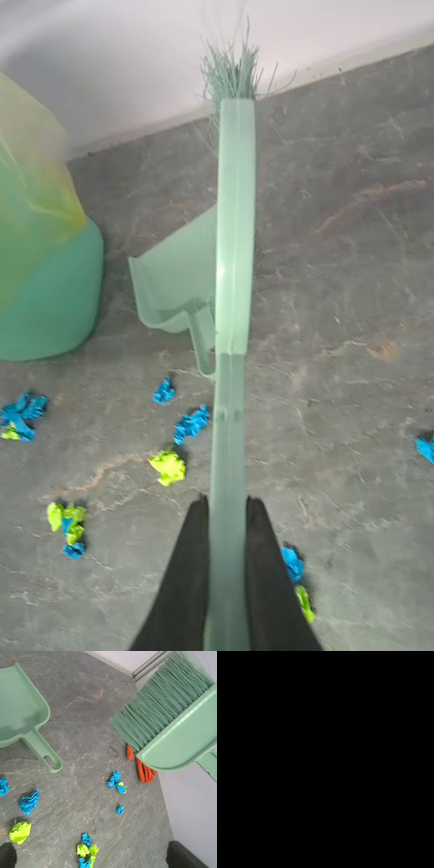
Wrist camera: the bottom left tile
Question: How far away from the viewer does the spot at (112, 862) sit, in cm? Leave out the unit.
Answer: 34.7

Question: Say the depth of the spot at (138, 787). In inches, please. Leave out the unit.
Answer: 19.4

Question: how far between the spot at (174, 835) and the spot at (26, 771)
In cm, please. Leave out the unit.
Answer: 58.2

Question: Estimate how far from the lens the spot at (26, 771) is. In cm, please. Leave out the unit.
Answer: 25.4

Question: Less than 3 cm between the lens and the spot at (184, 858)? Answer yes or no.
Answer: no

